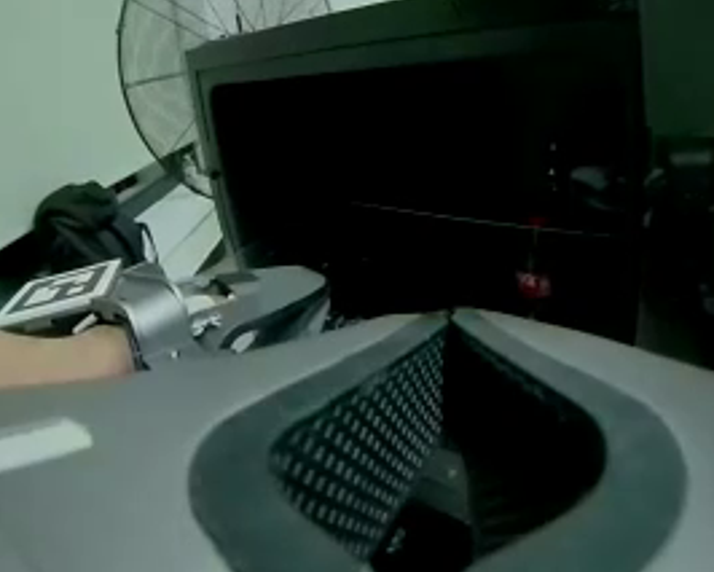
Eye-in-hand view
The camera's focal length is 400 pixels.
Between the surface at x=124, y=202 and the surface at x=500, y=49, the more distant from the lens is the surface at x=124, y=202.
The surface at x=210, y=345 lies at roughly 22.2cm from the camera.
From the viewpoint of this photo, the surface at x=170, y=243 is 208.9cm away.
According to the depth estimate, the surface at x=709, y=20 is 6.1cm from the camera.
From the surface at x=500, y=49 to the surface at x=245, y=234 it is 31.8cm.
